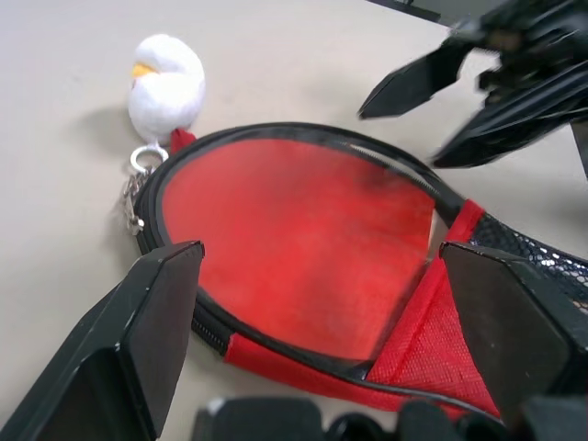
What does the small white plush chick charm measure across? Use a full sentence. -> The small white plush chick charm measures 4.1 cm across.
Estimate depth: the small white plush chick charm. Use a full sentence. -> Looking through the camera, the small white plush chick charm is about 20.4 cm away.
How much does the small white plush chick charm measure along its longest side? Use a full sentence. -> The overall length of the small white plush chick charm works out to 6.1 cm.
